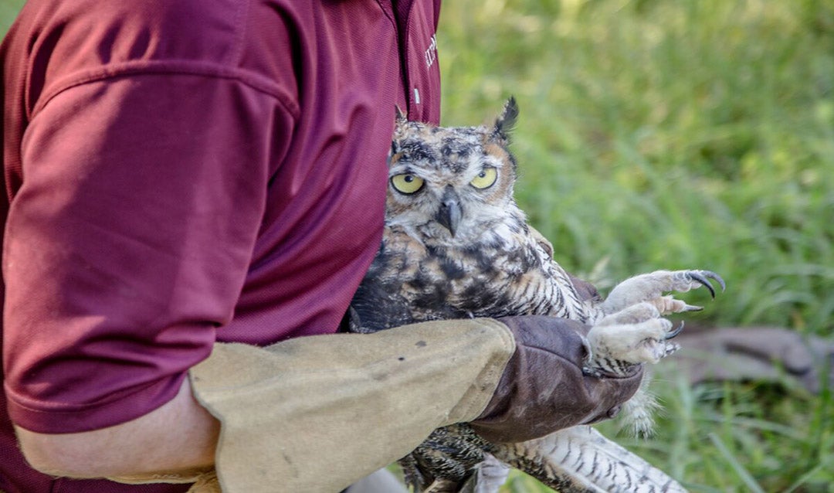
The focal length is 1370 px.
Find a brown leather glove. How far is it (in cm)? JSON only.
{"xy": [550, 383], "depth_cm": 119.3}
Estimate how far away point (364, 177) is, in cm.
110.1
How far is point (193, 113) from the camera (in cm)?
94.6
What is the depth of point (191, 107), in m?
0.946
